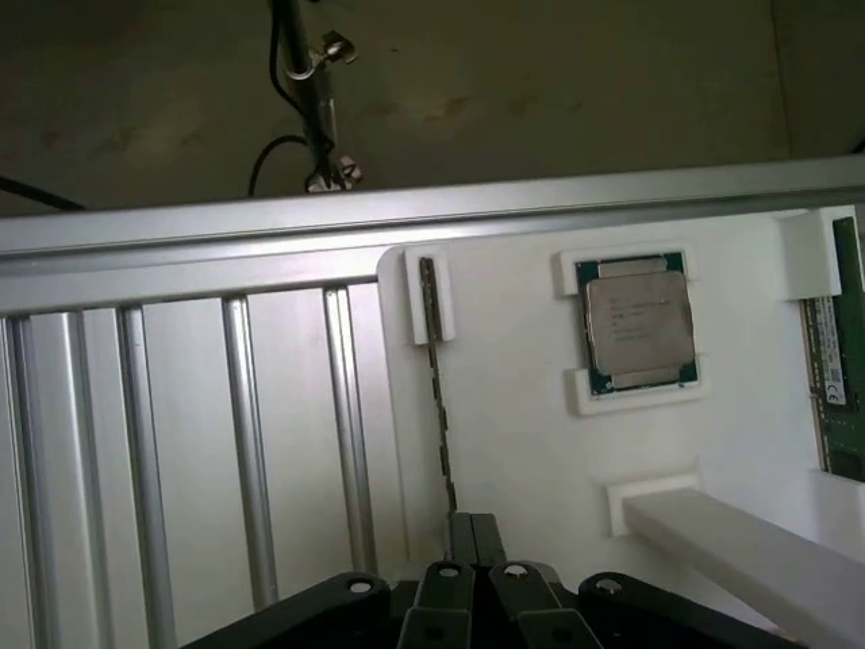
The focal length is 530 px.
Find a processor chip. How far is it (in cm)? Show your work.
Location: (635, 298)
Endpoints: (629, 259), (645, 387)
Size in the image = √((645 − 629)² + (387 − 259)²) = 129 px
True size ≈ 5.1 cm
Distance from the camera = focal length × true size ÷ size in the image = 530 × 5.1 ÷ 129 = 21.0 cm
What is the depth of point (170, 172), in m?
1.027
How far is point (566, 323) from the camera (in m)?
0.215
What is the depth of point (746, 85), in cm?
119.2
